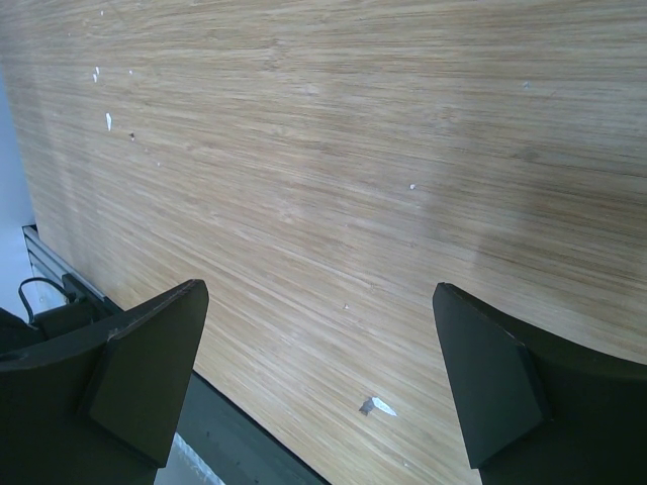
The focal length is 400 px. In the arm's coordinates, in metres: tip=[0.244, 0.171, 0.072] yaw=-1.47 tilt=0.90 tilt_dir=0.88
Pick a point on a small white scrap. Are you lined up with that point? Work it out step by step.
Small white scrap: at (378, 403)
Going straight down, the gripper lands at: (402, 253)
Gap right in the image ≈ -0.012 m
Gap up in the image ≈ -0.094 m
Image right, in the arm's axes = (cos(yaw), sin(yaw)) = (cos(-1.47), sin(-1.47)) = (0.101, -0.995)
Image up, in the arm's axes = (-sin(yaw), cos(yaw)) = (0.995, 0.101)
Move = gap right × image right + gap up × image up = -0.012 × (0.101, -0.995) + (-0.094) × (0.995, 0.101) = (-0.095, 0.002) m
New position = tip + move = (0.244, 0.171) + (-0.095, 0.002) = (0.149, 0.173) m
Distance to move = √((-0.095)² + 0.002²) = 0.095 m
Lined up (within 0.02 m)? 0.095 ≥ 0.02, so no
